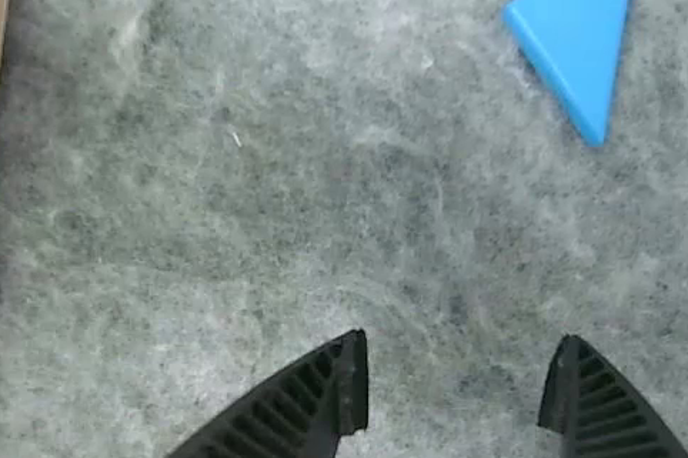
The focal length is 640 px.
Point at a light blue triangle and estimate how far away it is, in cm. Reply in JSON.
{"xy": [585, 29], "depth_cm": 13.0}
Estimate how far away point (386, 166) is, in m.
0.138
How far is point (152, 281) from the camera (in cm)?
13.7
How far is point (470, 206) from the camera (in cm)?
13.9
